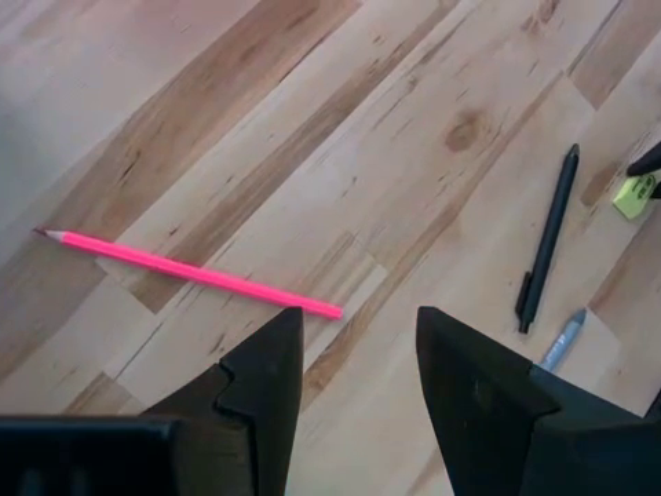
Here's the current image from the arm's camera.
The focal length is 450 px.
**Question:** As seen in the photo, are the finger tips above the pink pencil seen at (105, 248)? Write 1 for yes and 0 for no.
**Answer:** 0

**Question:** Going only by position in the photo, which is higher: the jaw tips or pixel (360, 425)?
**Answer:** the jaw tips

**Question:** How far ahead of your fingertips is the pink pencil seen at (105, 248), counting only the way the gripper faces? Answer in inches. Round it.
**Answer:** 5 in

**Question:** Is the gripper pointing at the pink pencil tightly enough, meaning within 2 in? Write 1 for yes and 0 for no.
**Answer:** 0

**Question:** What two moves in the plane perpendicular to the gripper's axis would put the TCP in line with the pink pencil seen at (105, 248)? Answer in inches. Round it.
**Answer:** 5 in left, then 1 in down

